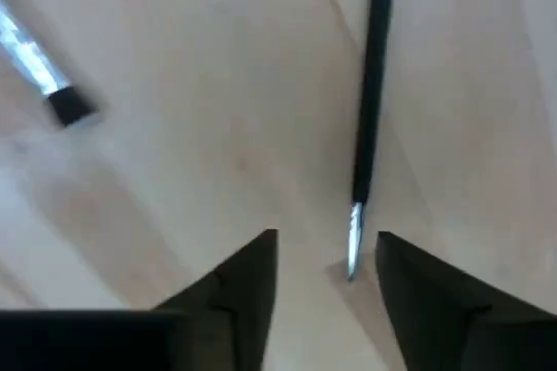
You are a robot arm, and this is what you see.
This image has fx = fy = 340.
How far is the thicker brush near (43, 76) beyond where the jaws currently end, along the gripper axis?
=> Ignoring sideways offset, the thicker brush near (43, 76) is ahead of the fingertips along the approach axis by 1.6 cm.
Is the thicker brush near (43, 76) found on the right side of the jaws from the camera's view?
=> no
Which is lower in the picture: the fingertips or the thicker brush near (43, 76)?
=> The fingertips are lower in the picture.
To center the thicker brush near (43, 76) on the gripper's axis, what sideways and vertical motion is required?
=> To line the gripper up with the thicker brush near (43, 76) in its own frame, it should move 9.1 cm to the left and 5.1 cm up.
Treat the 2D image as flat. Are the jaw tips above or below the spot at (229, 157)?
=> In the 2D image, the jaw tips are below the spot at (229, 157).
